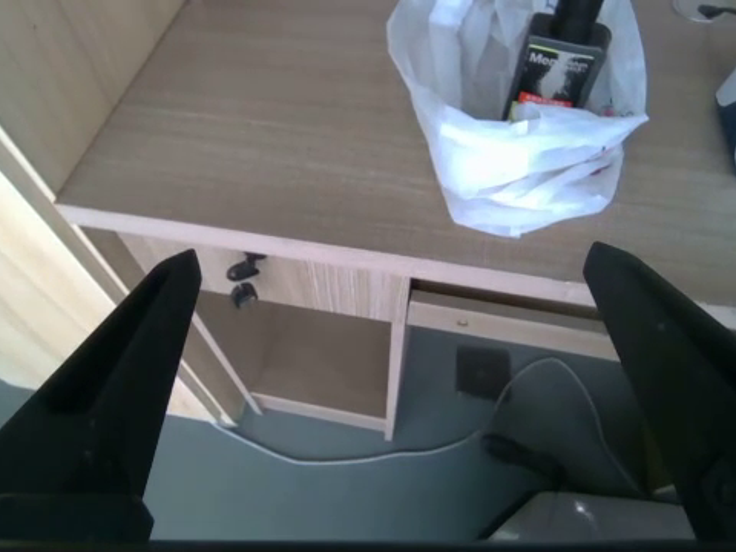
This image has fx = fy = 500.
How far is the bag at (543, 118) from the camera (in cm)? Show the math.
Physical size ≈ 16.0 cm
Edge pixels: (417, 118), (646, 118)
Size in pixels = 646 − 417 = 229 px
Depth = focal length × physical size / size in pixels = 500 × 16.0 / 229 = 34.9 cm
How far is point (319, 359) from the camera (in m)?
0.946
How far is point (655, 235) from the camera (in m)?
0.387
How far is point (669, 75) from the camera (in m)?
0.473
